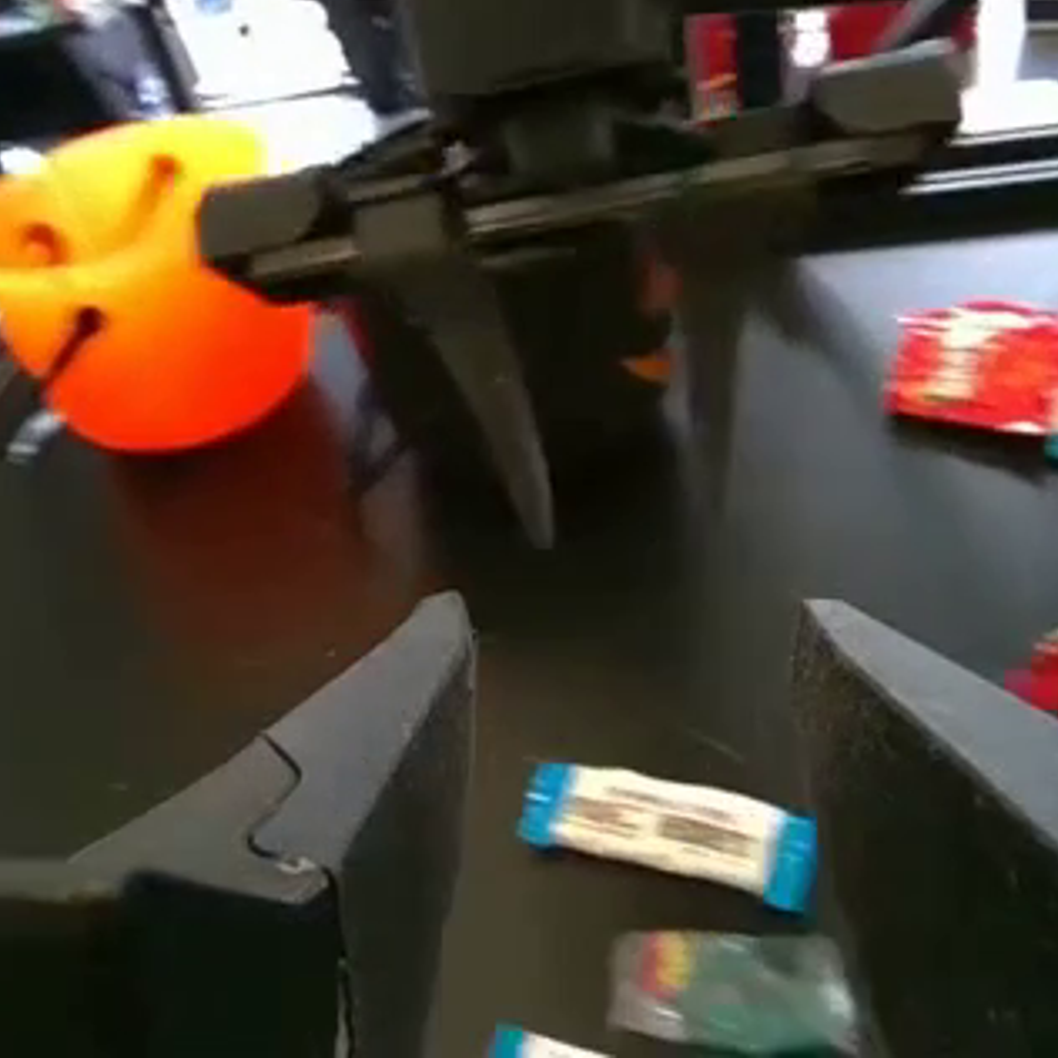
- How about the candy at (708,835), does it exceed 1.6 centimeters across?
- Yes
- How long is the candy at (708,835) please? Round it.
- Approx. 10 centimeters
